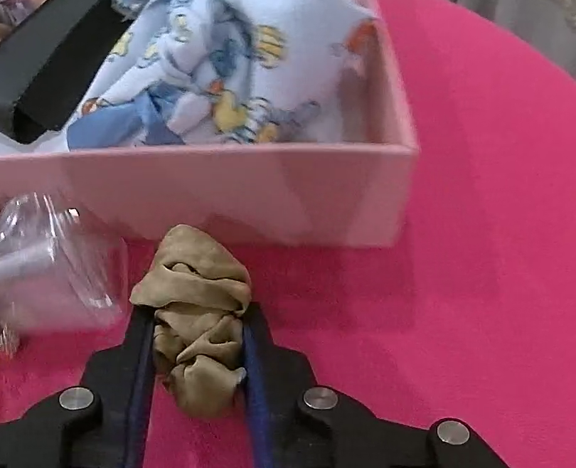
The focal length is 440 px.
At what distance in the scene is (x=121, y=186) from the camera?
0.417 feet

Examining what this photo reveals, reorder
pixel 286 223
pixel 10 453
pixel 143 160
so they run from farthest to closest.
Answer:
pixel 286 223 > pixel 143 160 > pixel 10 453

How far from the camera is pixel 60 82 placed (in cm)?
18.9

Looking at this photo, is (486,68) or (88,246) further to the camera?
(486,68)

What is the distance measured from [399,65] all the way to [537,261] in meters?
0.119

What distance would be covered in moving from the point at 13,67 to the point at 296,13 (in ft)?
0.503

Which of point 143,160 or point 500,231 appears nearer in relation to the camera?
point 143,160

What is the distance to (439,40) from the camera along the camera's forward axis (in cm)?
22.3

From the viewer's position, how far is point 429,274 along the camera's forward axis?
0.481ft

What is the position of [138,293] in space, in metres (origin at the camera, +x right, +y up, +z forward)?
(-0.037, -0.015, 0.104)

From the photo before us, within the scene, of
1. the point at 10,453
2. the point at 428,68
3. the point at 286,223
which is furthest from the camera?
the point at 428,68

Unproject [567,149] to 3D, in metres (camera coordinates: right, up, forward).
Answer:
(0.136, 0.036, 0.176)

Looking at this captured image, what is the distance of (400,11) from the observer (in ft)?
0.794

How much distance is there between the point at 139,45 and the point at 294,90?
0.068 metres

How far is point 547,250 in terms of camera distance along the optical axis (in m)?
0.149

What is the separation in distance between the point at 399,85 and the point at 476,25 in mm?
156

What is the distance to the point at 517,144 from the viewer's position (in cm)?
17.8

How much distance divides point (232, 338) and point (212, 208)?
0.045 metres

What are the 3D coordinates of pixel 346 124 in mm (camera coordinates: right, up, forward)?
(25, 44, 177)

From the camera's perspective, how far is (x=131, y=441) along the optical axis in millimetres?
69

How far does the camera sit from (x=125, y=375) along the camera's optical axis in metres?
0.083

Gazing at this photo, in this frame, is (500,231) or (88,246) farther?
(500,231)

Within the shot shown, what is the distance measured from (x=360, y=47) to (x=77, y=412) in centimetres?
13.7
